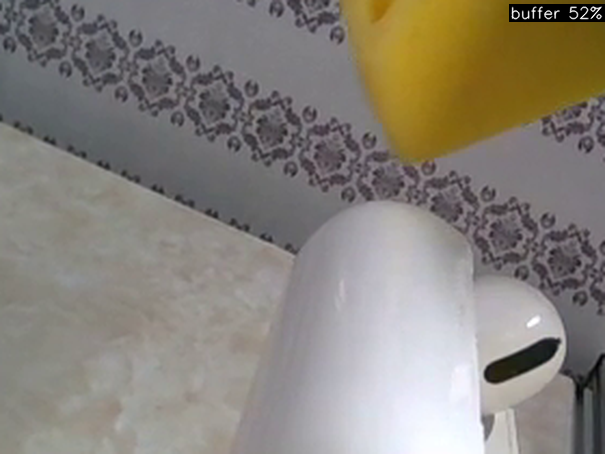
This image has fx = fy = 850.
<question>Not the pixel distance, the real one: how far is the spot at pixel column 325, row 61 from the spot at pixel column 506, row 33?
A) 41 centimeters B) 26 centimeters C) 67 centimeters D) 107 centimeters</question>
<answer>C) 67 centimeters</answer>
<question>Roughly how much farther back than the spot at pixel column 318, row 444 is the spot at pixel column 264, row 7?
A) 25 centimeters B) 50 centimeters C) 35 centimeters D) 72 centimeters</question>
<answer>D) 72 centimeters</answer>
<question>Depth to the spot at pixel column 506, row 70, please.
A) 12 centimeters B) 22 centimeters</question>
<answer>A) 12 centimeters</answer>
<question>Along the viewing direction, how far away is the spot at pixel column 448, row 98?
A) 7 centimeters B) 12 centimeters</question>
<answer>B) 12 centimeters</answer>
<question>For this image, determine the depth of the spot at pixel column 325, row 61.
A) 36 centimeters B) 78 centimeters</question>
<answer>B) 78 centimeters</answer>
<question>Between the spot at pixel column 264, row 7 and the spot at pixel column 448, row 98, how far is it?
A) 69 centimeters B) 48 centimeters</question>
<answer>A) 69 centimeters</answer>
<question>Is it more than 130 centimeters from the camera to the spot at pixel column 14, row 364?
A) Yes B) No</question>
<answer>B) No</answer>
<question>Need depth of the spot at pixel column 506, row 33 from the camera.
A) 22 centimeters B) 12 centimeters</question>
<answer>B) 12 centimeters</answer>
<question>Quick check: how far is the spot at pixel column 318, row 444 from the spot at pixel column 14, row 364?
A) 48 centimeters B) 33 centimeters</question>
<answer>A) 48 centimeters</answer>
